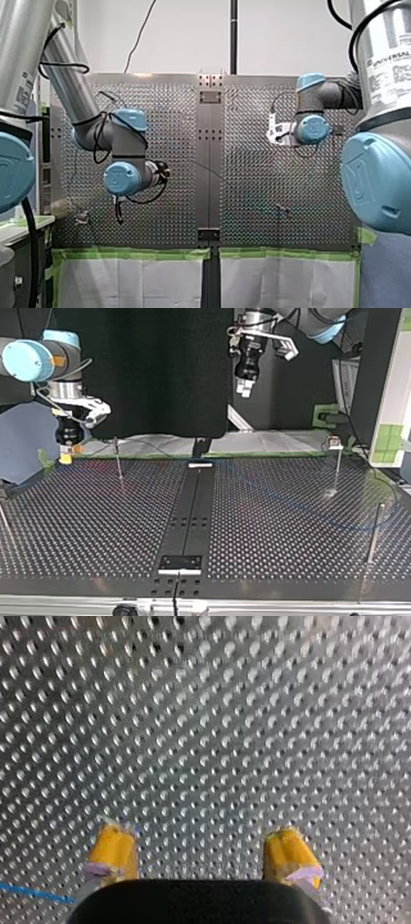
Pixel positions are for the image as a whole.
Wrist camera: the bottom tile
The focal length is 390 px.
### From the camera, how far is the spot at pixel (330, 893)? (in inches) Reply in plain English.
The spot at pixel (330, 893) is at a depth of 17.8 in.

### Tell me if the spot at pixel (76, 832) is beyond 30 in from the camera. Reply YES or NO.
NO

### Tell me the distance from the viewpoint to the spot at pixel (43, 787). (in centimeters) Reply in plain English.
The z-distance from the camera to the spot at pixel (43, 787) is 38.5 cm.

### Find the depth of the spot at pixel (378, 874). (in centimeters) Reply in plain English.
The distance between the lens and the spot at pixel (378, 874) is 43.3 cm.

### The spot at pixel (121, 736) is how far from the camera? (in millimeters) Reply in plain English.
From where the picture was taken, the spot at pixel (121, 736) is about 358 mm away.

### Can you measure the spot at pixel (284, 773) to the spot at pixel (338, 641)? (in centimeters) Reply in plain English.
Taking depth into account, the spot at pixel (284, 773) and the spot at pixel (338, 641) are 12.4 cm apart.

